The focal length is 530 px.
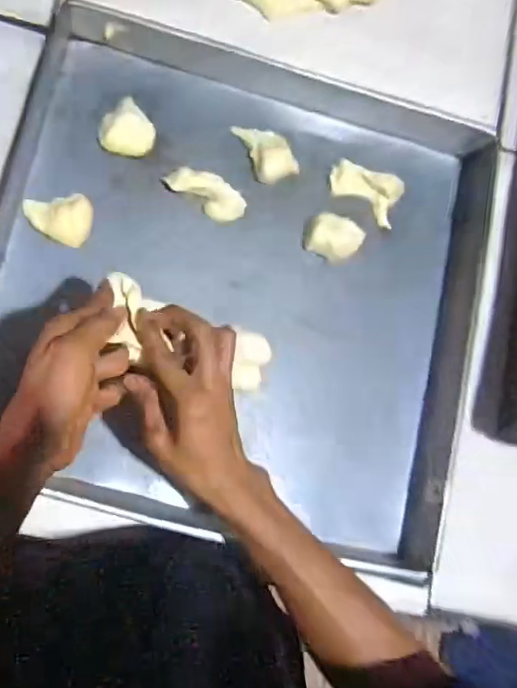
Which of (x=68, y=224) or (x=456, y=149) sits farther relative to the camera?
(x=456, y=149)

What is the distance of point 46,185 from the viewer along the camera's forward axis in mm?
500

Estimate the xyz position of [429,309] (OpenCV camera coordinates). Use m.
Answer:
(0.172, -0.035, 0.621)

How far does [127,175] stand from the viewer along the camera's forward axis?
1.733 feet

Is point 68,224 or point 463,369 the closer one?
point 68,224

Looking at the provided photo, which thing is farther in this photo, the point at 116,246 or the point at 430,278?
the point at 430,278

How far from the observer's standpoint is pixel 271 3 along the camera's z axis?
2.045 ft

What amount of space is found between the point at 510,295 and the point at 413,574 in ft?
0.998

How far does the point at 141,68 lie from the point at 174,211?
0.151 metres

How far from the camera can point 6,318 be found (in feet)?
1.538

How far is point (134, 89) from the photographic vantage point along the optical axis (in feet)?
1.764

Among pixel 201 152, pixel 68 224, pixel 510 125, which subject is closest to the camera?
pixel 68 224

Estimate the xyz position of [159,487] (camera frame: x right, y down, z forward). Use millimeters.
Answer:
(-99, 138, 501)

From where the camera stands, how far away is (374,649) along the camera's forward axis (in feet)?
1.326

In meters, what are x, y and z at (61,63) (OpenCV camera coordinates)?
(-0.200, -0.281, 0.514)

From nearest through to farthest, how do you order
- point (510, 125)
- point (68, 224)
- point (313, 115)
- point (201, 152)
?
1. point (68, 224)
2. point (201, 152)
3. point (313, 115)
4. point (510, 125)

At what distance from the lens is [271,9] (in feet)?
2.051

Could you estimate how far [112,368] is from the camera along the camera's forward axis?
15.02 inches

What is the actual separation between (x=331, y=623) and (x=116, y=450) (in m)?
0.240

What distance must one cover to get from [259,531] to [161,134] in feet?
1.289

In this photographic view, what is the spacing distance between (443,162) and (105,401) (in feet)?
1.498

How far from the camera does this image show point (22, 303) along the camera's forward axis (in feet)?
1.567

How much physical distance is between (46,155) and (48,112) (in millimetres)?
45
